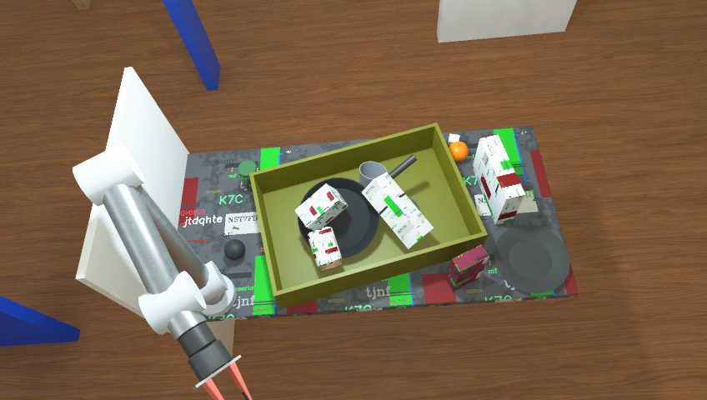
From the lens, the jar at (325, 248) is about 4.4 feet away.
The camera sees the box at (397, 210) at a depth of 4.5 feet.
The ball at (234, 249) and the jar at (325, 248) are 0.9 feet apart.
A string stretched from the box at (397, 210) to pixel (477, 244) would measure 0.8 feet.
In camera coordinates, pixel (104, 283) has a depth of 3.6 feet.
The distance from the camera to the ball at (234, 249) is 4.7 feet.
